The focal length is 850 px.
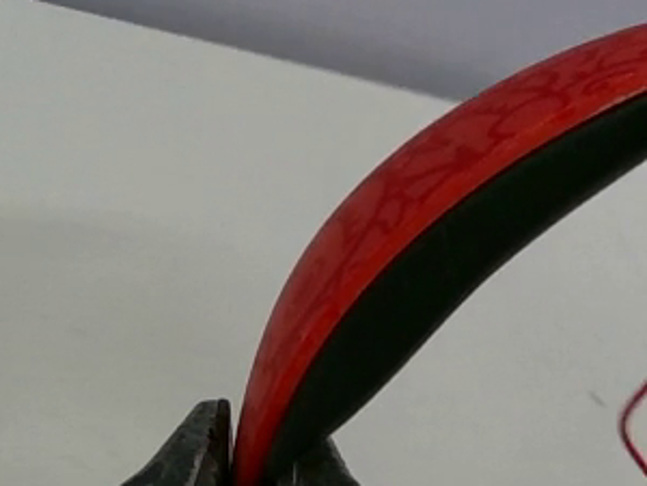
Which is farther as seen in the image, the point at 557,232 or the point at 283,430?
the point at 557,232

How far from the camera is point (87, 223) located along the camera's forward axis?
42.5cm

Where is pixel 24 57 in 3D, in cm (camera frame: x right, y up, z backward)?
(-16.0, 9.9, -45.8)

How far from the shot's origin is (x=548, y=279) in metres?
0.564

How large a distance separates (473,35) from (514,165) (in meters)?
0.475

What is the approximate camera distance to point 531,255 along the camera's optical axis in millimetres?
566

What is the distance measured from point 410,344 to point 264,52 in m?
0.467

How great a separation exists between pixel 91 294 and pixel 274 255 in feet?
0.353

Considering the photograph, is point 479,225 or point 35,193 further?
point 35,193

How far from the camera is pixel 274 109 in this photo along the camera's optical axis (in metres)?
0.525

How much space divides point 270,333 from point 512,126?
0.041 m

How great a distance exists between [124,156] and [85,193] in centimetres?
3.4

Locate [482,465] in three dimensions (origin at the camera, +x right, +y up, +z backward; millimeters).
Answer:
(88, -123, -464)

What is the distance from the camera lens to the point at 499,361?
50.7 centimetres

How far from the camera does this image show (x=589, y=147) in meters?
0.103

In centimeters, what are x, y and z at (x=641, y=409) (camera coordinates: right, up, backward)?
(20.5, -10.7, -54.5)

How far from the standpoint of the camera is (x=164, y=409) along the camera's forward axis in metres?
0.393

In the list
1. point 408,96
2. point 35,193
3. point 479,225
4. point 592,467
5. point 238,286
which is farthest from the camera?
point 408,96

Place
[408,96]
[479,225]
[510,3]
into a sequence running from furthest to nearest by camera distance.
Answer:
1. [408,96]
2. [510,3]
3. [479,225]

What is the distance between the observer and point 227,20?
527 millimetres

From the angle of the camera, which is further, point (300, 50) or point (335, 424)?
point (300, 50)

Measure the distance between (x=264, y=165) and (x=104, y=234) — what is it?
11.2cm

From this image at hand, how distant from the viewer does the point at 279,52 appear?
555 mm
